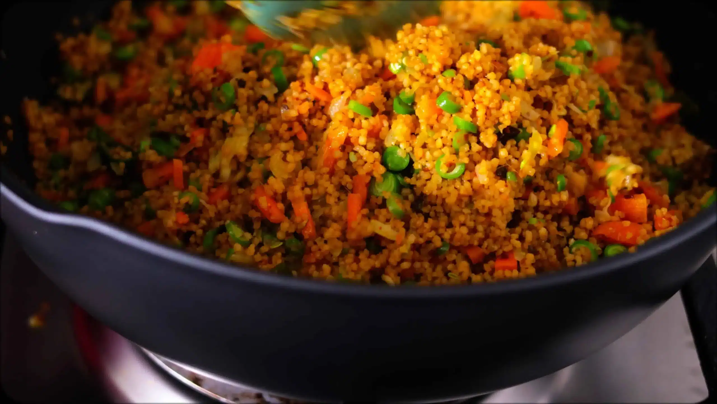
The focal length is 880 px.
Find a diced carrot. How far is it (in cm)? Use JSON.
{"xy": [619, 232], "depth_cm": 31.7}
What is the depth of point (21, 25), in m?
0.359
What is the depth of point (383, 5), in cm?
34.9
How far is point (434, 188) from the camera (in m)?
0.318
